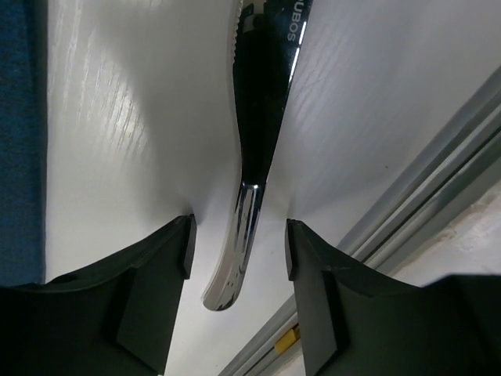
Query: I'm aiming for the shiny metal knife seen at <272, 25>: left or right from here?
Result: right
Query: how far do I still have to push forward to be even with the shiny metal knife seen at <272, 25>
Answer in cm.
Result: 1.9 cm
